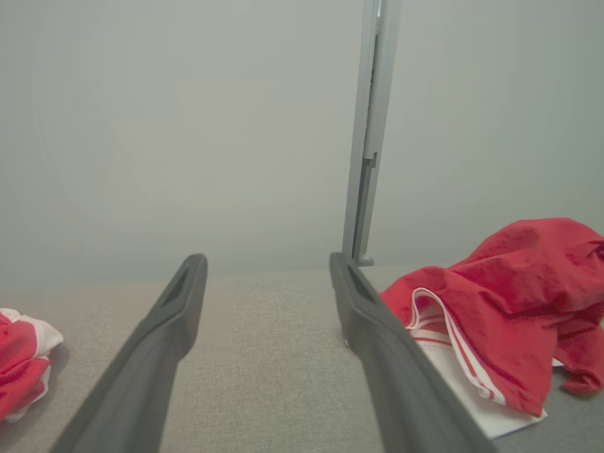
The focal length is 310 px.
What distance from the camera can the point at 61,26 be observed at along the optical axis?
48.0 centimetres

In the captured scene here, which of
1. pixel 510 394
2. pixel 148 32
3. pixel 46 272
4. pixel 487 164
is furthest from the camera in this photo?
pixel 487 164

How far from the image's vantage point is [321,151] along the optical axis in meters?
0.684

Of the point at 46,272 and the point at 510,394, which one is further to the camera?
the point at 46,272

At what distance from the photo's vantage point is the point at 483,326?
0.873 feet

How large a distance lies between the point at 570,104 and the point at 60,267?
1.233 meters

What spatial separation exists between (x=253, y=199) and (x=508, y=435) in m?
0.559

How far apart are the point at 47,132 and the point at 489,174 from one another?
97.7 centimetres

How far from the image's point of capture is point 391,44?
641 mm

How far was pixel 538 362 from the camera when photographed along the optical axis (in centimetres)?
24.8

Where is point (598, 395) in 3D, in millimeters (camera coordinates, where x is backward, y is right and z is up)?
(-262, 240, -137)

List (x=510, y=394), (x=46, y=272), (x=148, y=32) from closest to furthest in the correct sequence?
(x=510, y=394), (x=148, y=32), (x=46, y=272)

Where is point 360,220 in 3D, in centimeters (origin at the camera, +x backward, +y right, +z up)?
(-78.2, 14.1, 1.4)

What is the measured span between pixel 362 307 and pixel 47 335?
291 mm

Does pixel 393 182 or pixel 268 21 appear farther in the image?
pixel 393 182

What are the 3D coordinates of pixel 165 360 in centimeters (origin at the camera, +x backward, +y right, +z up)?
(-6.8, -3.1, -3.0)

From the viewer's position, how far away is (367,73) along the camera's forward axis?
65.4 cm

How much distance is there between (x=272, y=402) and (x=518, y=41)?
85.0 cm

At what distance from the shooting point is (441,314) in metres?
0.293

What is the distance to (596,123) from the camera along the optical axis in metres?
0.801

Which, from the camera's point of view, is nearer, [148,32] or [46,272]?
[148,32]

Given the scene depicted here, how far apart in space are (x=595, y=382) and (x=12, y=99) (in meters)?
0.867

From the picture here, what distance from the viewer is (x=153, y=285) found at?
1.345ft
